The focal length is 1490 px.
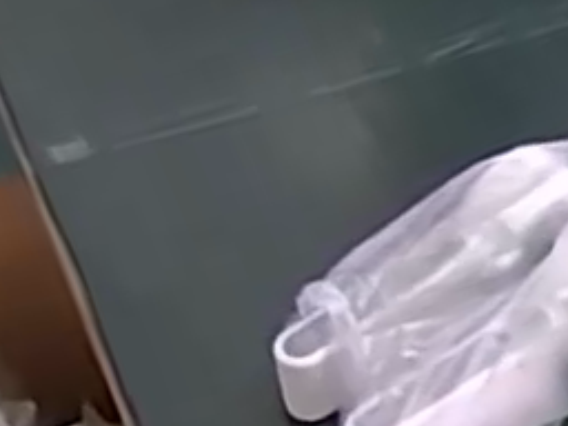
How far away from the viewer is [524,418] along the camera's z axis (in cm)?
60.1

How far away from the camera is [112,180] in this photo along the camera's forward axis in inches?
30.94

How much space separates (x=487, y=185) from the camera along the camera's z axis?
0.654 metres

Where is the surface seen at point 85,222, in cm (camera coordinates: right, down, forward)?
(-10.4, 0.5, 79.1)

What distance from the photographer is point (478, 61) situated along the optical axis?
82.1cm

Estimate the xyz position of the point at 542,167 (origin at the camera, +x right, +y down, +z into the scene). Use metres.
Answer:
(0.113, -0.020, 0.646)

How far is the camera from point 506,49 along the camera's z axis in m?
0.825

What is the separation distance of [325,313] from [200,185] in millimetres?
195

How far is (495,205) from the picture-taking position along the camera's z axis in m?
0.632

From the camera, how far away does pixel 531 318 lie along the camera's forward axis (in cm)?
60.4

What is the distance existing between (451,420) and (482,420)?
14 mm

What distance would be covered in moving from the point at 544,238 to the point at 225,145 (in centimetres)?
21.8

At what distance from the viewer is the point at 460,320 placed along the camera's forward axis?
60.1cm

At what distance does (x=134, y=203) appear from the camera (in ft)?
2.597

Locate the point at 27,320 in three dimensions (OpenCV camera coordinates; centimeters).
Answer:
(-16.7, 7.1, 98.5)
